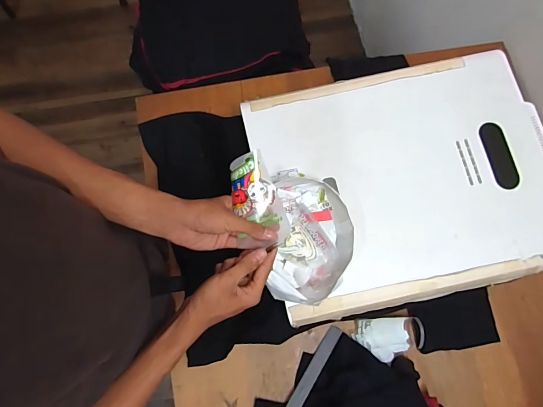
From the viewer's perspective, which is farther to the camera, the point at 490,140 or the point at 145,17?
the point at 145,17

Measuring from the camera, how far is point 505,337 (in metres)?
0.75

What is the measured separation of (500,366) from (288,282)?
1.655 ft

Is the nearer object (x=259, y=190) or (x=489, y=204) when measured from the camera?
(x=259, y=190)

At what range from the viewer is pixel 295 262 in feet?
1.90

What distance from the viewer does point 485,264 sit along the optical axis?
606 millimetres

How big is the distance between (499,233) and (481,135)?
175mm

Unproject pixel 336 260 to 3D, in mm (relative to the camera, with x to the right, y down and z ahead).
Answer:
(106, 93, 588)

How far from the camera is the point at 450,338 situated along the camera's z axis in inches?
29.27

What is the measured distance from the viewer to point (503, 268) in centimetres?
61.0

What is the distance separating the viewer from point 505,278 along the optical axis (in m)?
0.62

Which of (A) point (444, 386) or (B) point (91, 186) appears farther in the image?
(A) point (444, 386)

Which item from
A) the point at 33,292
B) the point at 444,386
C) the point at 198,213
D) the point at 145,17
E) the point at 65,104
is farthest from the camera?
the point at 65,104

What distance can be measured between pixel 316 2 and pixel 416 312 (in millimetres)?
1654

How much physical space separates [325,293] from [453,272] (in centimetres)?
22.4

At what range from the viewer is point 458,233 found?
616mm

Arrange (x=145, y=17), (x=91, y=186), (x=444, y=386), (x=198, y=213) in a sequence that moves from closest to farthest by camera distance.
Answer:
1. (x=91, y=186)
2. (x=198, y=213)
3. (x=444, y=386)
4. (x=145, y=17)

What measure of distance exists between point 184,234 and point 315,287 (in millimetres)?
233

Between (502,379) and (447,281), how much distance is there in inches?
11.86

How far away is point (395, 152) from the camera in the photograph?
641mm

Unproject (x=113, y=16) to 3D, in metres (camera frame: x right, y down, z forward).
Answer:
(-0.779, -0.919, 1.711)

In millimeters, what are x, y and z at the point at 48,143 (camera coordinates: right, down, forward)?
(-255, -69, 394)

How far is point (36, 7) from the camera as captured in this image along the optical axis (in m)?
1.71
